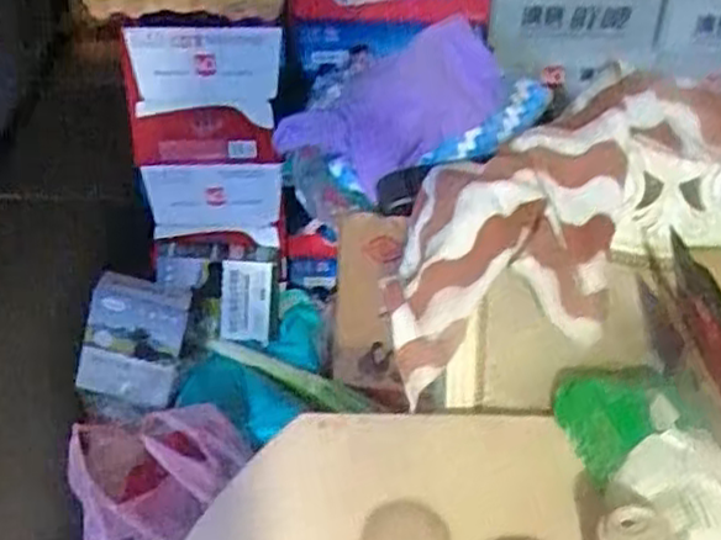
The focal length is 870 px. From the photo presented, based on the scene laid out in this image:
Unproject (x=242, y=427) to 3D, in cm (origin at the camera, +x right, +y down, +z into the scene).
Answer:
(-17.3, 23.0, 127.3)

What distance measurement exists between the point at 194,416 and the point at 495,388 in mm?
557

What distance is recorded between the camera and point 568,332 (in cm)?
82.9

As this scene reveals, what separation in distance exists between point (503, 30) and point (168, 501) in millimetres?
883

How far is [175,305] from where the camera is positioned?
1.38 metres

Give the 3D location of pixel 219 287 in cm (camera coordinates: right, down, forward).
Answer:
(-23.0, 2.9, 141.5)

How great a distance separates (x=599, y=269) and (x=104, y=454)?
83.6 centimetres

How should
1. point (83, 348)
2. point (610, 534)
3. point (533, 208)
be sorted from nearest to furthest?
point (610, 534) < point (533, 208) < point (83, 348)

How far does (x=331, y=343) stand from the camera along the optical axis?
139.9 centimetres

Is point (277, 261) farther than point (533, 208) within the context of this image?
Yes

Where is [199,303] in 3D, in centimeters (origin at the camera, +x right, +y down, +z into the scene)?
(-26.7, 5.6, 144.2)

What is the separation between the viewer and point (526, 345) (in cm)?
86.3

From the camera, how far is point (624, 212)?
852 millimetres

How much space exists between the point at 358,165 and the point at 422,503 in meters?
0.64

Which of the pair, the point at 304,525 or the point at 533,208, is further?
the point at 533,208

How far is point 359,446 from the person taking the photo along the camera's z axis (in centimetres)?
78.6

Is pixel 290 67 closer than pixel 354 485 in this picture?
No

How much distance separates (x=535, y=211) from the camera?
0.80 m

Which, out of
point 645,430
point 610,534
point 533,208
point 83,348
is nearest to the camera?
point 610,534

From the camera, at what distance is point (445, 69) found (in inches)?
49.50

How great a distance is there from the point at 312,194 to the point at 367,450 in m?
0.57

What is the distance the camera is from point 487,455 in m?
0.80

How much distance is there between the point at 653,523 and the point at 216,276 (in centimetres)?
91.6
